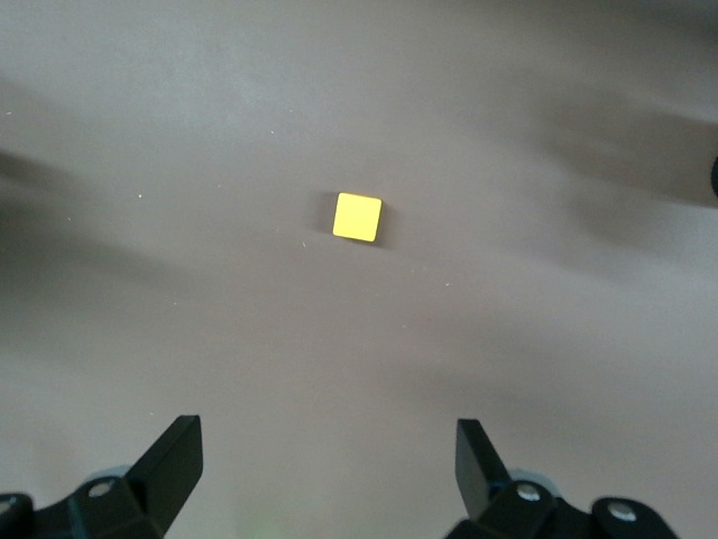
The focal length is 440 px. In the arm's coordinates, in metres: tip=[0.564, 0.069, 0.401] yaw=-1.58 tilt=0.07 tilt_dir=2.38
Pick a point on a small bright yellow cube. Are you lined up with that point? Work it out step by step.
Small bright yellow cube: pixel (357, 212)
Spot straight below the gripper: (364, 265)
Offset right in the image ≈ -0.008 m
Offset up in the image ≈ 0.070 m
Image right, in the arm's axes = (cos(yaw), sin(yaw)) = (cos(-1.58), sin(-1.58)) = (-0.009, -1.000)
Image up, in the arm's axes = (-sin(yaw), cos(yaw)) = (1.000, -0.009)
Move = offset right × image right + offset up × image up = -0.008 × (-0.009, -1.000) + 0.070 × (1.000, -0.009) = (0.070, 0.007) m
Target = tip + move = (0.564, 0.069) + (0.070, 0.007) = (0.634, 0.076) m
Distance to move = √(0.070² + 0.007²) = 0.070 m
Lined up (within 0.02 m)? 0.070 ≥ 0.02, so no
